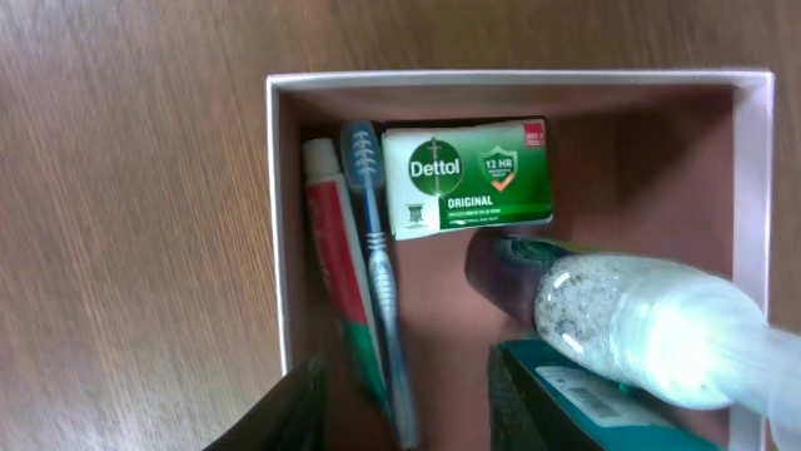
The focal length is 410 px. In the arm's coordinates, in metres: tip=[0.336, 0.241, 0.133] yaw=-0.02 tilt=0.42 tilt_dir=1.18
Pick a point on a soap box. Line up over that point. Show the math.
Soap box: at (468, 181)
Spot straight below the gripper: (360, 280)
Error right in the image ≈ 0.054 m
Error up in the image ≈ 0.053 m
Image right, in the arm's axes = (cos(yaw), sin(yaw)) = (cos(-0.02), sin(-0.02)) = (1.000, -0.020)
Image up, in the arm's axes = (-sin(yaw), cos(yaw)) = (0.020, 1.000)
Move = error right × image right + error up × image up = 0.054 × (1.000, -0.020) + 0.053 × (0.020, 1.000) = (0.055, 0.052) m
Goal = tip + move = (0.336, 0.241) + (0.055, 0.052) = (0.391, 0.293) m
Length of the move = √(0.055² + 0.052²) = 0.076 m
Lined up before moving (within 0.02 m)? 0.076 ≥ 0.02, so no
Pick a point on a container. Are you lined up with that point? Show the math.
Container: at (660, 138)
Spot straight below the gripper: (360, 280)
Error right in the image ≈ 0.147 m
Error up in the image ≈ 0.074 m
Image right, in the arm's axes = (cos(yaw), sin(yaw)) = (cos(-0.02), sin(-0.02)) = (1.000, -0.020)
Image up, in the arm's axes = (-sin(yaw), cos(yaw)) = (0.020, 1.000)
Move = error right × image right + error up × image up = 0.147 × (1.000, -0.020) + 0.074 × (0.020, 1.000) = (0.148, 0.071) m
Goal = tip + move = (0.336, 0.241) + (0.148, 0.071) = (0.484, 0.312) m
Length of the move = √(0.148² + 0.071²) = 0.164 m
Lined up (within 0.02 m)? 0.164 ≥ 0.02, so no
